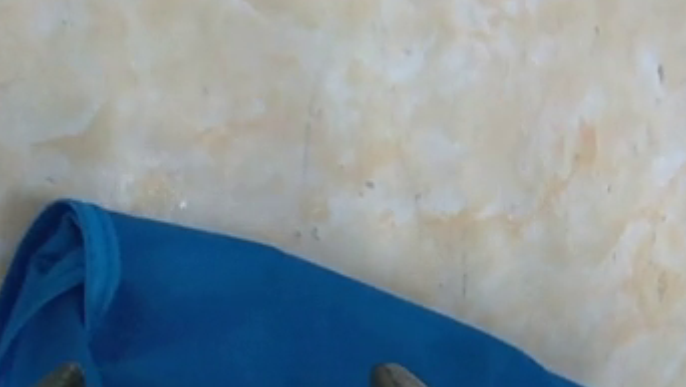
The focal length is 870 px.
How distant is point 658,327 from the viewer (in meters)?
0.41

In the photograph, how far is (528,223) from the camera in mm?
354

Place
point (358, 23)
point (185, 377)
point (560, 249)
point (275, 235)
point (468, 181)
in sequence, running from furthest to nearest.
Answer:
point (560, 249) > point (468, 181) > point (358, 23) > point (275, 235) > point (185, 377)

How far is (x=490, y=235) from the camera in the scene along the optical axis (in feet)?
1.12

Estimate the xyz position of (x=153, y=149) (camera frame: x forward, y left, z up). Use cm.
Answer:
(25.8, 5.7, 1.3)

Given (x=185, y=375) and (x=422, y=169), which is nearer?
(x=185, y=375)

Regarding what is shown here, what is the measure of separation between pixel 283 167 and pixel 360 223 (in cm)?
3.6

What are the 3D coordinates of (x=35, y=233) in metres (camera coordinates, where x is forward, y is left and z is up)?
(0.228, 0.084, -0.011)

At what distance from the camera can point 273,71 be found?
0.28m

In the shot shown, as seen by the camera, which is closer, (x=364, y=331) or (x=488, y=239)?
(x=364, y=331)

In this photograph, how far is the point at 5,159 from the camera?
23.1 cm

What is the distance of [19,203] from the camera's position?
0.764 ft

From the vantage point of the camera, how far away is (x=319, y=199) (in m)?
0.29

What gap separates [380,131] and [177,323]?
10.4 centimetres

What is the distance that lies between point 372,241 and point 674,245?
172mm

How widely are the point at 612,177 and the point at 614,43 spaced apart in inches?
2.18

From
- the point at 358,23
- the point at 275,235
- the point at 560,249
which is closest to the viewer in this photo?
the point at 275,235

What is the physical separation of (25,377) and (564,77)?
244 millimetres

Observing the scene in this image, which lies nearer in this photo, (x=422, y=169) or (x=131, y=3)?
(x=131, y=3)

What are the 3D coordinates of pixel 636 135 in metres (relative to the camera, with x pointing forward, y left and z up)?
(0.393, -0.124, 0.024)

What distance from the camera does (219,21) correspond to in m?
0.27

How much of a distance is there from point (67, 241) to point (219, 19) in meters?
0.09

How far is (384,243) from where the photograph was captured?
31.1 cm
